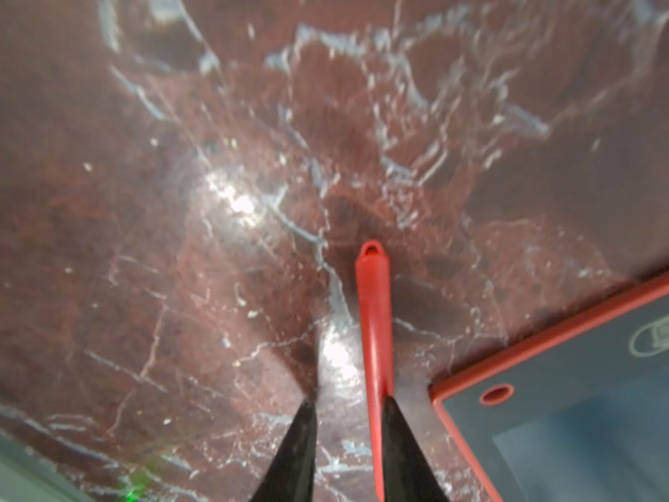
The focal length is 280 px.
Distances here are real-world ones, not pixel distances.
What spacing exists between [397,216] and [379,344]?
36 mm

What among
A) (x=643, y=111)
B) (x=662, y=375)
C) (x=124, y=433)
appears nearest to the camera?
(x=643, y=111)

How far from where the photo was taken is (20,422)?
109 millimetres

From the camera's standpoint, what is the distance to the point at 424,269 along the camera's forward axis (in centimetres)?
7.9

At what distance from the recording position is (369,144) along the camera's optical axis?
6.7 centimetres

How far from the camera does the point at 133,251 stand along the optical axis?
0.080 meters

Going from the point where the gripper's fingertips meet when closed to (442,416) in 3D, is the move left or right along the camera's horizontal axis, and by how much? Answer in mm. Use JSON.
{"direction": "right", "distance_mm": 33}

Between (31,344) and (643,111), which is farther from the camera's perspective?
(31,344)

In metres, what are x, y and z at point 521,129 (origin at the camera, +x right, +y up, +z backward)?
(0.044, 0.027, -0.064)

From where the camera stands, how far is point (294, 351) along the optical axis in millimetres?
92

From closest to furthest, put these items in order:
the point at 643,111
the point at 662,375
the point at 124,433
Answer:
the point at 643,111 → the point at 662,375 → the point at 124,433

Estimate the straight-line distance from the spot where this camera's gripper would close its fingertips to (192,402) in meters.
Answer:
0.054

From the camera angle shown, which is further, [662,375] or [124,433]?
[124,433]

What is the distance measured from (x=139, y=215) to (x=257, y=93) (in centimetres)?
4.4

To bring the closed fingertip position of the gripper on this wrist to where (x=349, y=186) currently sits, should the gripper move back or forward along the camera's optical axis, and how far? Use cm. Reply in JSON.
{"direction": "back", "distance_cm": 2.4}

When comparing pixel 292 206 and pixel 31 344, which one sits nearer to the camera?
pixel 292 206

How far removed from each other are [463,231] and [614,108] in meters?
0.041

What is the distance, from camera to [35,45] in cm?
6.3

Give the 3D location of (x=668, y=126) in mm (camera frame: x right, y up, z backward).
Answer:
(79, 28, -63)

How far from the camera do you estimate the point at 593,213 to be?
2.80 inches

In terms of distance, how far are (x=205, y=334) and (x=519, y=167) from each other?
0.100m

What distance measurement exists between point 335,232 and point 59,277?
0.081m

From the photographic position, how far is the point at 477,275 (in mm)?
79

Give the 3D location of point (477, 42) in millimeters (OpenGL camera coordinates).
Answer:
(31, 42, -59)

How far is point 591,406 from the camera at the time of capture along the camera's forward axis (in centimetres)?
9.3

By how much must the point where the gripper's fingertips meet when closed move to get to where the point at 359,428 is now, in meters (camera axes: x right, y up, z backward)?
(0.005, -0.012, -0.009)

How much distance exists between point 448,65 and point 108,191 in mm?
87
